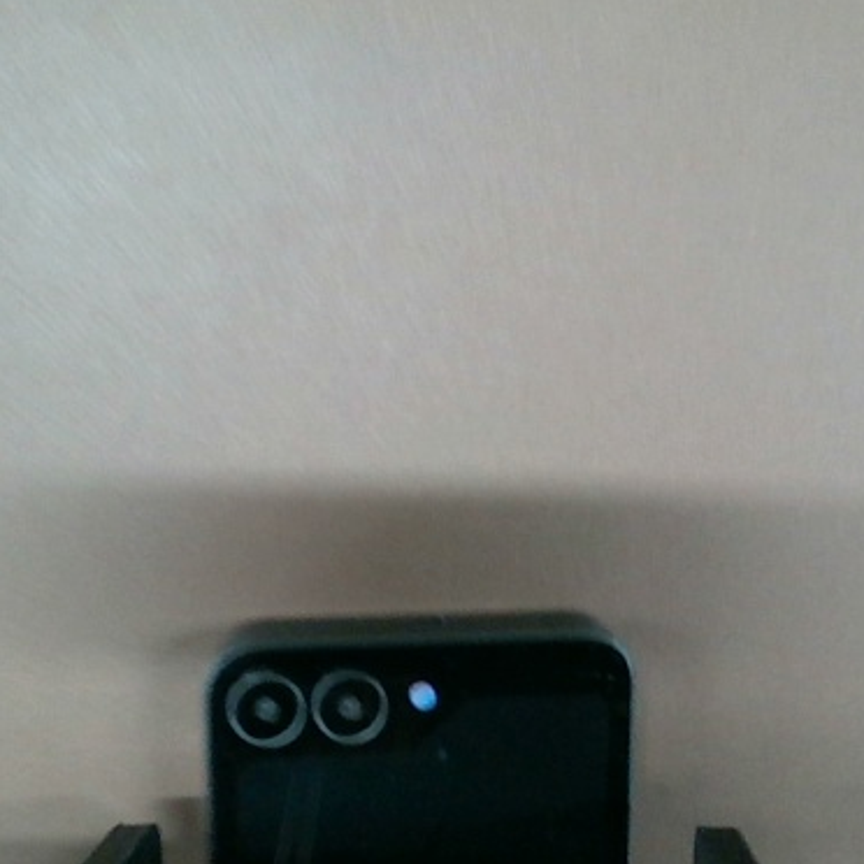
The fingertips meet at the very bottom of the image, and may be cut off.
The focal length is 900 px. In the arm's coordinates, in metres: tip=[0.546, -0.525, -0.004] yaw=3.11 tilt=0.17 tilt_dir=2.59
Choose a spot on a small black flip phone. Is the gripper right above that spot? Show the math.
Small black flip phone: pixel (421, 742)
Where the gripper would land: (429, 847)
Error right in the picture ≈ -0.002 m
Error up in the picture ≈ 0.026 m
Picture right, in the arm's axes = (cos(yaw), sin(yaw)) = (cos(3.11), sin(3.11)) = (-1.000, 0.032)
Picture up, in the arm's axes = (-sin(yaw), cos(yaw)) = (-0.032, -1.000)
Move = error right × picture right + error up × picture up = -0.002 × (-1.000, 0.032) + 0.026 × (-0.032, -1.000) = (0.001, -0.026) m
Target = tip + move = (0.546, -0.525) + (0.001, -0.026) = (0.547, -0.551) m
Distance to move = √(0.001² + (-0.026)²) = 0.026 m
Lined up (within 0.02 m)? 0.026 ≥ 0.02, so no
